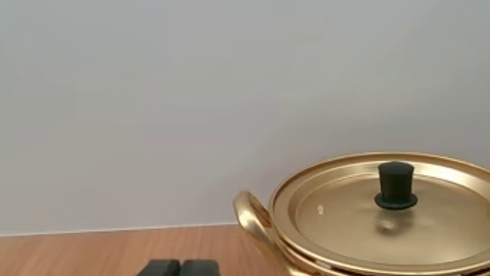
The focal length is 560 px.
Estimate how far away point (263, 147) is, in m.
0.490
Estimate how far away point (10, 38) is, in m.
0.456
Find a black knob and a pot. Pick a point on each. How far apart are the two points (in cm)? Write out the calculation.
Black knob: pixel (394, 196), depth ≈ 36.1 cm
Pot: pixel (400, 245), depth ≈ 32.7 cm
Gap across the image ≈ 2.6 cm
Depth gap = 36.1 - 32.7 = 3.4 cm
Straight-line distance = √(gap across the image² + depth gap²) = √(2.6² + 3.4²) = 4.3 cm
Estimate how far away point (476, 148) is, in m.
0.486
